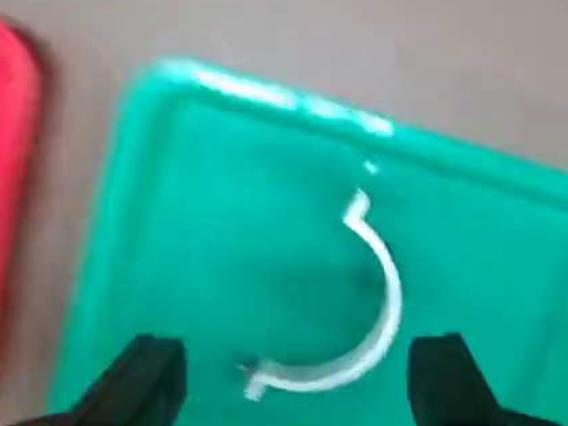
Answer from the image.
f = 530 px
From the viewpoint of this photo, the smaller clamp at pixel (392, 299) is 33 cm away.
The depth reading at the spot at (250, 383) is 36 cm.
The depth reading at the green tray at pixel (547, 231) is 33 cm.
